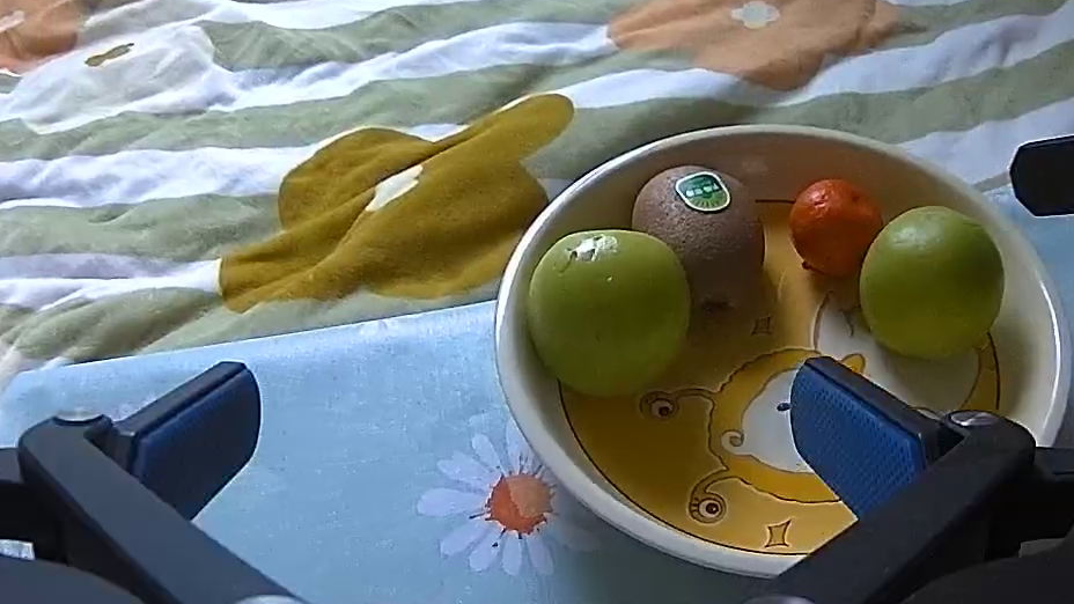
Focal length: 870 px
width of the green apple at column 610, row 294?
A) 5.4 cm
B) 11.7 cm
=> A)
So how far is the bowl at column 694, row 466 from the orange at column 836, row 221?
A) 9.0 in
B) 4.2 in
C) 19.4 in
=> B)
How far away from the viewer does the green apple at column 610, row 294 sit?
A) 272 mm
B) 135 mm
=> A)
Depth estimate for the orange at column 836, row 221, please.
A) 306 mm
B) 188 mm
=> A)
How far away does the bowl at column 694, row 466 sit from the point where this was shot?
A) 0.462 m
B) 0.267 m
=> B)
